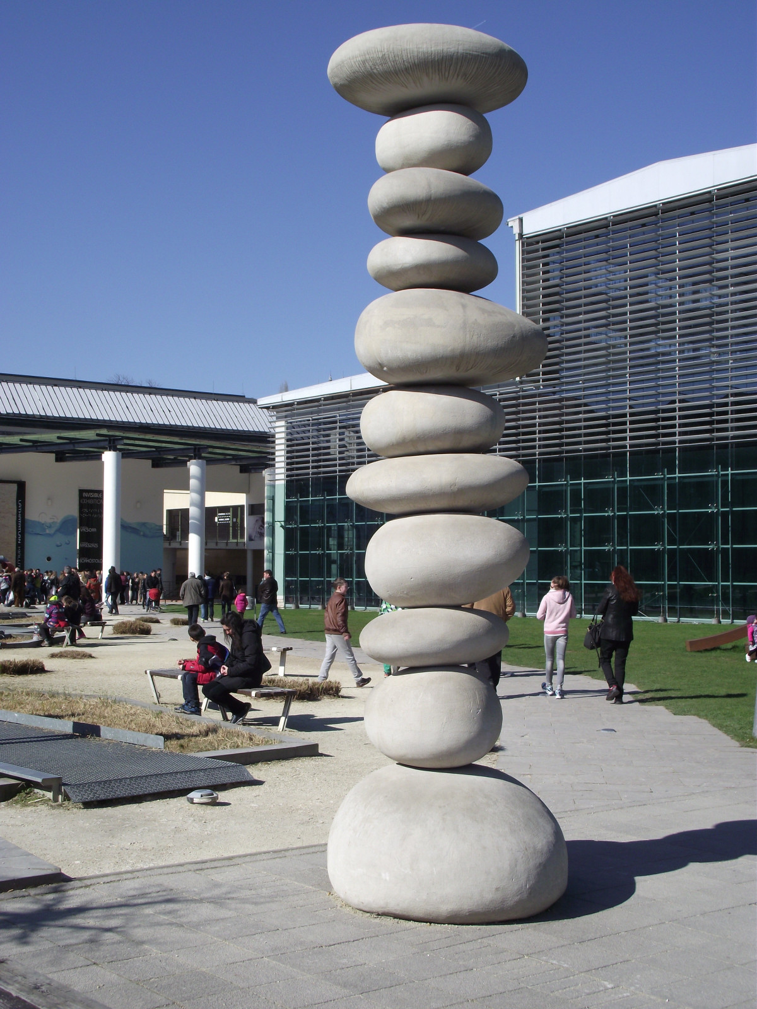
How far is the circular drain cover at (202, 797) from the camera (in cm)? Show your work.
Edge pixels: (186, 796), (218, 796)
Physical size: about 23.8 cm
Size in pixels = 218 - 186 = 32 px
Focal length: about 1020 px
Distance = focal length * physical size / size in pixels = 1020 * 23.8 / 32 = 758.6 cm
